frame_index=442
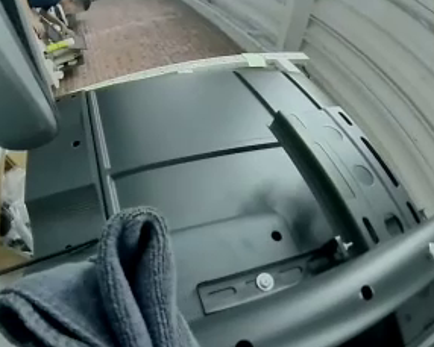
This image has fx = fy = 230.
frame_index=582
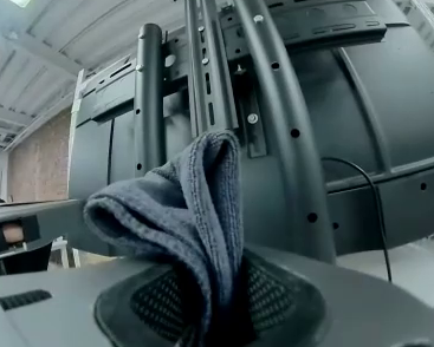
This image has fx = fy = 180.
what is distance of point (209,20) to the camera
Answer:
28.8 centimetres.
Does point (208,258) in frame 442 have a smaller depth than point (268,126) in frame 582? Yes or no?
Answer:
Yes.
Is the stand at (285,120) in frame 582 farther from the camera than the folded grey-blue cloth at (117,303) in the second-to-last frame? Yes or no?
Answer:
Yes.
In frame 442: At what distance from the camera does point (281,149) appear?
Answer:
41.0 centimetres.
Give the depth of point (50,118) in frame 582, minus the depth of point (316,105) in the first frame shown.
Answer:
176.7 centimetres.
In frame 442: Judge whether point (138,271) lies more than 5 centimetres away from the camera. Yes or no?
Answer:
Yes.
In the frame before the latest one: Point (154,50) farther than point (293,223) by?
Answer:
211.1 centimetres.
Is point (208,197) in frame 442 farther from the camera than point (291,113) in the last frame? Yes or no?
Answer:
Yes.
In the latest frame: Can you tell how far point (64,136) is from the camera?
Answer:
207.0 centimetres.
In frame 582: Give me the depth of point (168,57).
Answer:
32.0 centimetres.
